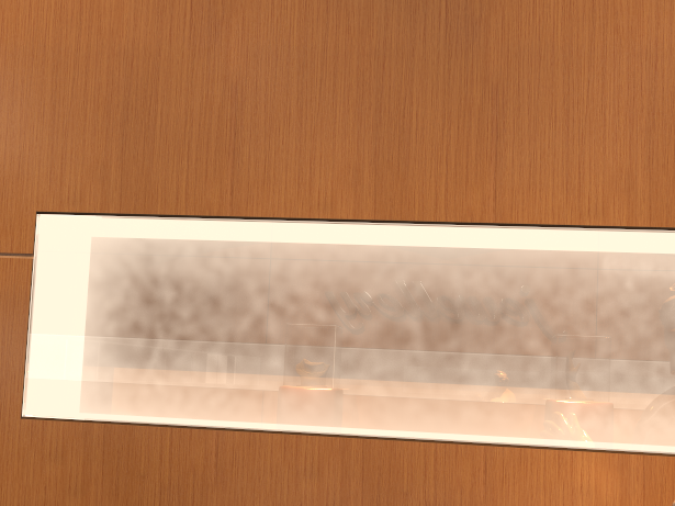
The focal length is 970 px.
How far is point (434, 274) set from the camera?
5.96 feet

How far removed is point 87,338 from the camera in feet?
6.18

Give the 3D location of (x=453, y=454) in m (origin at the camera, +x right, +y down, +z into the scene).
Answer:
(0.21, 0.37, 1.76)

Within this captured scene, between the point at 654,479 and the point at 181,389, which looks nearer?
the point at 654,479

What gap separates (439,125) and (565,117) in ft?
0.76

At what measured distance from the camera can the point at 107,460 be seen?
1.84 metres

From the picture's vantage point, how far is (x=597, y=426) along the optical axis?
1743mm

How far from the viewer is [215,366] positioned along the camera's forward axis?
72.6 inches

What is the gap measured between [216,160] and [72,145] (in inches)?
11.7

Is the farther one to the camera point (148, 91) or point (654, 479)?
point (148, 91)

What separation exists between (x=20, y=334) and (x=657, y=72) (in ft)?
4.29

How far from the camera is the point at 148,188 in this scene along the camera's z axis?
190 cm

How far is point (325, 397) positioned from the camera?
181cm

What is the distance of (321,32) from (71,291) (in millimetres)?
700

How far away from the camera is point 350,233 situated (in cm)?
185

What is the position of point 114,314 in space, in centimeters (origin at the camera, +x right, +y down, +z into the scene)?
(-43, 12, 188)

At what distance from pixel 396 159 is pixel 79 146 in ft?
2.07

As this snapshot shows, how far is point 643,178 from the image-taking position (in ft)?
5.87

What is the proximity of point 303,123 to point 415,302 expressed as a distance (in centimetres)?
41

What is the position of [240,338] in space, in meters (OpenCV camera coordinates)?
(-0.18, 0.16, 1.84)
